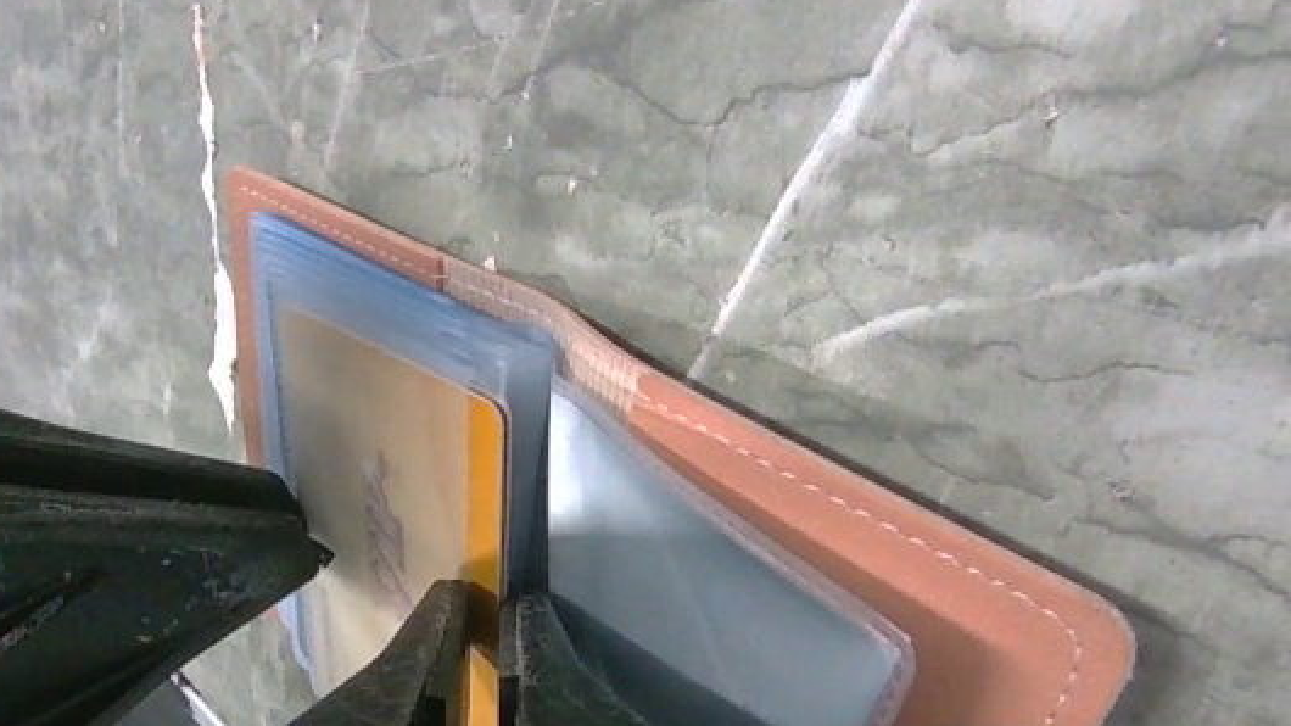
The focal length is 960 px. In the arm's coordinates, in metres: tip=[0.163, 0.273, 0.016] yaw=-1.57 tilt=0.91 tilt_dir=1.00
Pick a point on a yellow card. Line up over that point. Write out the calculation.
Yellow card: pixel (395, 451)
Where the gripper would land: (509, 595)
Gap right in the picture ≈ -0.024 m
Gap up in the picture ≈ 0.017 m
Picture right, in the arm's axes = (cos(yaw), sin(yaw)) = (cos(-1.57), sin(-1.57)) = (0.001, -1.000)
Picture up, in the arm's axes = (-sin(yaw), cos(yaw)) = (1.000, 0.001)
Move = gap right * picture right + gap up * picture up = -0.024 * (0.001, -1.000) + 0.017 * (1.000, 0.001) = (0.017, 0.024) m
Target = tip + move = (0.163, 0.273) + (0.017, 0.024) = (0.180, 0.297) m
Distance to move = sqrt(0.017^2 + 0.024^2) = 0.029 m
Already lined up (within 0.02 m)? 0.029 >= 0.02, so no
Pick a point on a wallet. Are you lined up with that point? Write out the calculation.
Wallet: pixel (1007, 651)
Where the gripper would land: (509, 595)
Gap right in the picture ≈ 0.070 m
Gap up in the picture ≈ 0.023 m (measured in the arm's xy plane; from this camera angle, the point appears below the landing spot)
Picture right, in the arm's axes = (cos(yaw), sin(yaw)) = (cos(-1.57), sin(-1.57)) = (0.001, -1.000)
Picture up, in the arm's axes = (-sin(yaw), cos(yaw)) = (1.000, 0.001)
Move = gap right * picture right + gap up * picture up = 0.070 * (0.001, -1.000) + 0.023 * (1.000, 0.001) = (0.023, -0.070) m
Target = tip + move = (0.163, 0.273) + (0.023, -0.070) = (0.186, 0.203) m
Distance to move = sqrt(0.023^2 + (-0.070)^2) = 0.074 m
Lined up (within 0.02 m)? 0.074 >= 0.02, so no
